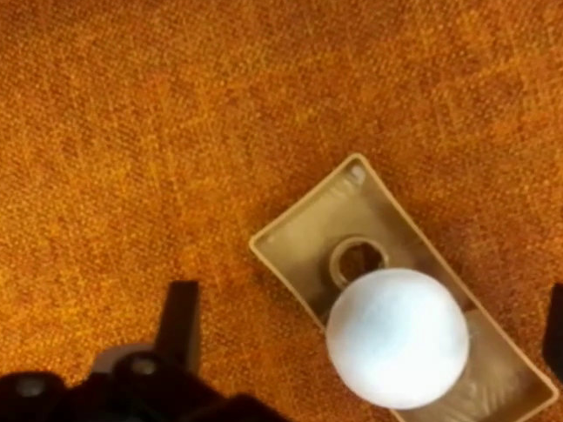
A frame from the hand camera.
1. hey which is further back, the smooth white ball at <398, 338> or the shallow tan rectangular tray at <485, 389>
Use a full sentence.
Ranking the smooth white ball at <398, 338> and the shallow tan rectangular tray at <485, 389> by depth, the farther comes out as the shallow tan rectangular tray.
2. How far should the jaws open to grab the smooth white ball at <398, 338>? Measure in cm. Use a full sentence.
The real width of the smooth white ball at <398, 338> is roughly 3.6 centimeters.
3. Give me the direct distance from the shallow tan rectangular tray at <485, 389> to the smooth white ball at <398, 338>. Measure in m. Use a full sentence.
The direct distance between the shallow tan rectangular tray at <485, 389> and the smooth white ball at <398, 338> works out to 0.046 meters.
